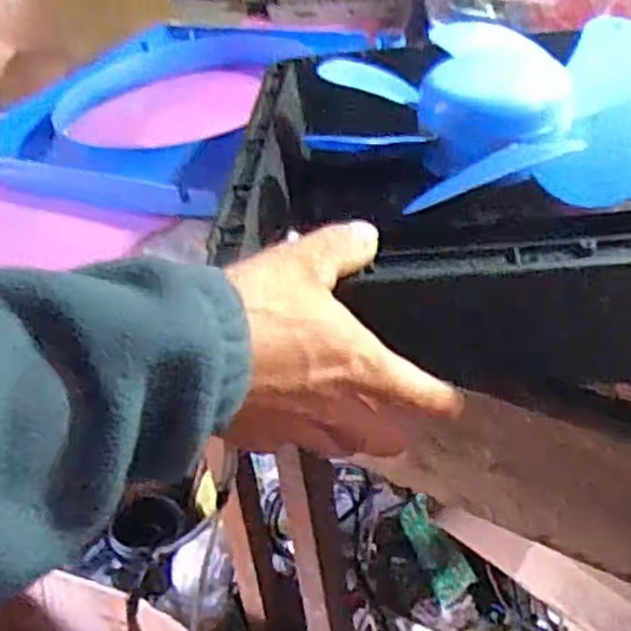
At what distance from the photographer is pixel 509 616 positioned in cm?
87.4

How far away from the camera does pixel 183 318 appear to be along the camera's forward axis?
27.3cm

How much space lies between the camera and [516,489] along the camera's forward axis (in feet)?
1.88

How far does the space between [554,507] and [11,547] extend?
0.41 m

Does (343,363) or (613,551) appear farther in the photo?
(613,551)

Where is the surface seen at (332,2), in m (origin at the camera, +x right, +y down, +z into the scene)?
(0.022, -0.398, 0.963)

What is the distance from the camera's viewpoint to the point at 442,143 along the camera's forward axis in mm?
466

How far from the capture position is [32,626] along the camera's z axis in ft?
3.46

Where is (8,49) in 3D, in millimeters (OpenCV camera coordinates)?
(-355, -308, 871)

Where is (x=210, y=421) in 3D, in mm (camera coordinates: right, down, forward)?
(-38, 38, 287)

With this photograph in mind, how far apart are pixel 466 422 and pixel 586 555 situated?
0.412 ft

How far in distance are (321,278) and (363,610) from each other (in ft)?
2.36

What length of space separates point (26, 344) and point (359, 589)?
792mm

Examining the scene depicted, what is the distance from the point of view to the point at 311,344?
32.6 centimetres

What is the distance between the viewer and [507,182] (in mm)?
458

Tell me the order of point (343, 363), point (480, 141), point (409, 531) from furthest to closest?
point (409, 531)
point (480, 141)
point (343, 363)

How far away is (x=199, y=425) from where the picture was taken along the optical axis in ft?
0.93

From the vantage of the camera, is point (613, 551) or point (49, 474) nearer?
point (49, 474)

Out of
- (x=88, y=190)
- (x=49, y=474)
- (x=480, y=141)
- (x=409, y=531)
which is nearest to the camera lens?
(x=49, y=474)

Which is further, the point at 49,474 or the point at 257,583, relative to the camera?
the point at 257,583

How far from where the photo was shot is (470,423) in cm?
56.5

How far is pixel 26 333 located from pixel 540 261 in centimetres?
23.2

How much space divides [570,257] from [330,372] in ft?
0.42
